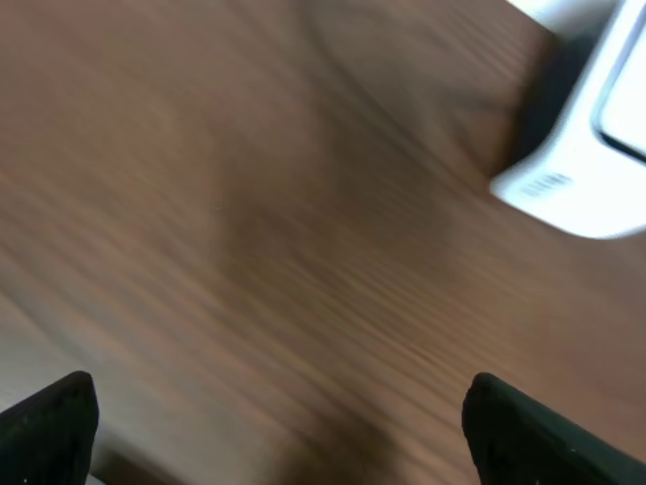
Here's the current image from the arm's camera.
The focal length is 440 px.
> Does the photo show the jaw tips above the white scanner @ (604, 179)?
No.
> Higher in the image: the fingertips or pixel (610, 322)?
In the image, pixel (610, 322) appears higher than the fingertips.
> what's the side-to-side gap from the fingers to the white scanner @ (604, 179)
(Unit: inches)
It's 6.7 in right.
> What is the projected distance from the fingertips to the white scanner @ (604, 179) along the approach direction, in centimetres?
14.5 cm from the fingertips.
